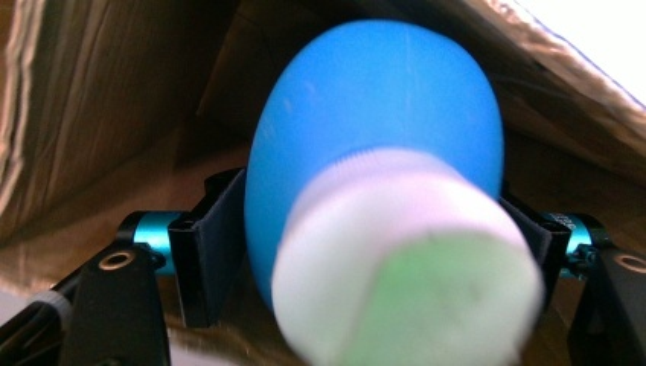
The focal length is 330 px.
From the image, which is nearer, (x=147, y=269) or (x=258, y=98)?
(x=147, y=269)

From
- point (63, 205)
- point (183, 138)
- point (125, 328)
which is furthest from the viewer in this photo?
point (183, 138)

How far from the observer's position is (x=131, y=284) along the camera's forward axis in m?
0.060

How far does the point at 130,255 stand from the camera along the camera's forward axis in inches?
2.62

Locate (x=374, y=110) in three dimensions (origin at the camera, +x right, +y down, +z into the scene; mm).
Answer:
(10, -14, 65)

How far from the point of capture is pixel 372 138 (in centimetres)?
6.4

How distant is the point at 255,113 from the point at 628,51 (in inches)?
9.61

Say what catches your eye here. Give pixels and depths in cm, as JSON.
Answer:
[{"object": "blue bottle", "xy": [374, 138], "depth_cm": 6.4}]

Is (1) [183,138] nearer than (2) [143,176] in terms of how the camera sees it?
No

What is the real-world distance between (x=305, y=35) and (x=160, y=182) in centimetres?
12.5

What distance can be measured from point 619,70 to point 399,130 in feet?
0.800

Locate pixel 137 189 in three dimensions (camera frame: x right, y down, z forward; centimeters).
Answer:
(-6.9, 0.2, 12.3)

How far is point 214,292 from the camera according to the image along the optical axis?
7.7 cm

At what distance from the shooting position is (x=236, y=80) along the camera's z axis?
0.211 m

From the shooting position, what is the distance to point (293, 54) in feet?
0.676

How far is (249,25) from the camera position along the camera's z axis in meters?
0.199

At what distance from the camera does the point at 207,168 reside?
16.6cm

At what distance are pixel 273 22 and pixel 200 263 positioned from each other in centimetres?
17.1
